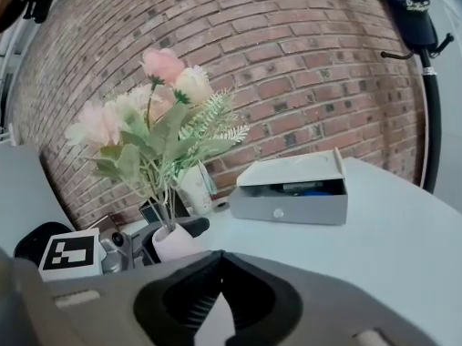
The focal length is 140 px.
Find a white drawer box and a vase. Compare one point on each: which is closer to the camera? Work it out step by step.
White drawer box: pixel (290, 192), depth ≈ 34.1 cm
Vase: pixel (171, 243), depth ≈ 14.6 cm
Depths: 14.6 < 34.1
Answer: vase
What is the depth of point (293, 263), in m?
0.180
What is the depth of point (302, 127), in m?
0.396
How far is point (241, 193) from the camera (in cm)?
35.1
